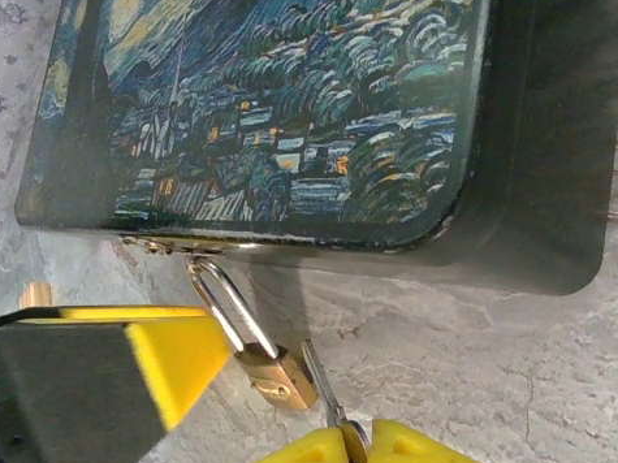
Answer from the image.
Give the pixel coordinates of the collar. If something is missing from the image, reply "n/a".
n/a

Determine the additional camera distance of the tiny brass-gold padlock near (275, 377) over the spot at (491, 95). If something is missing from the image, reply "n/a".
by 11.5 centimeters

